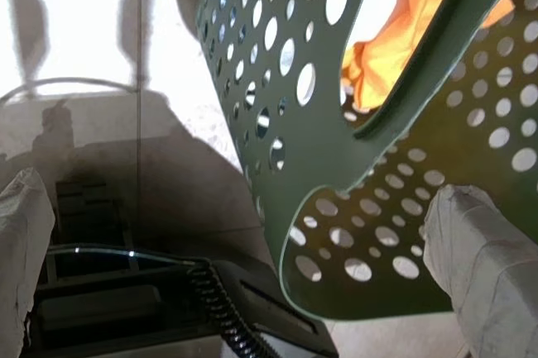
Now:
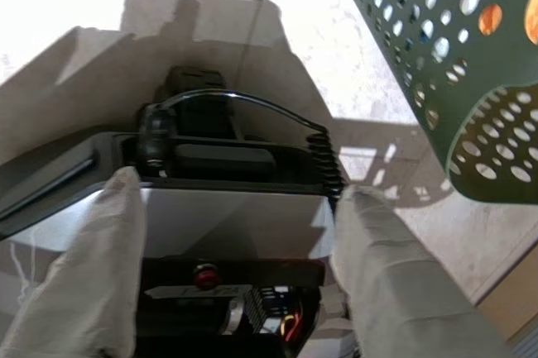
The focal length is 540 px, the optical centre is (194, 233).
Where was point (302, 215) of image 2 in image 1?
[201, 357]
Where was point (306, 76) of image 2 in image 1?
[217, 156]
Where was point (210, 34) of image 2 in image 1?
[92, 137]
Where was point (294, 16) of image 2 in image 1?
[181, 101]
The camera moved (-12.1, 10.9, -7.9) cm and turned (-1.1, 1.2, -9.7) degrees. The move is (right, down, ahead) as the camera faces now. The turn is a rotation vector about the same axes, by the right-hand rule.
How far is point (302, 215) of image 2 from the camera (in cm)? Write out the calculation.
Same point in image 1: (201, 357)
Lens distortion: small
Without the rotation = (201, 357) rotated by (1.1, -1.2, 9.7) degrees = (170, 345)
Parallax in x = 170 - 302 = -132 px
Pixels from centre = 170 - 194 = -24 px
Depth = (focal length × move right - pixels from centre × move ahead) / parallax = (540 × (-12.1) - (-24) × (-7.9)) / (-132) = (-6534 - 189.6) / (-132) = -6723.6 / (-132) = 50.9 cm
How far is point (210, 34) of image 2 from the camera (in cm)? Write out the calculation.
Same point in image 1: (92, 137)
Lens distortion: small
Without the rotation = (92, 137) rotated by (1.1, -1.2, 9.7) degrees = (99, 109)
Parallax in x = 99 - 210 = -111 px
Pixels from centre = 99 - 194 = -95 px
Depth = (focal length × move right - pixels from centre × move ahead) / parallax = (540 × (-12.1) - (-95) × (-7.9)) / (-111) = (-6534 - 750.5) / (-111) = -7284.5 / (-111) = 65.6 cm
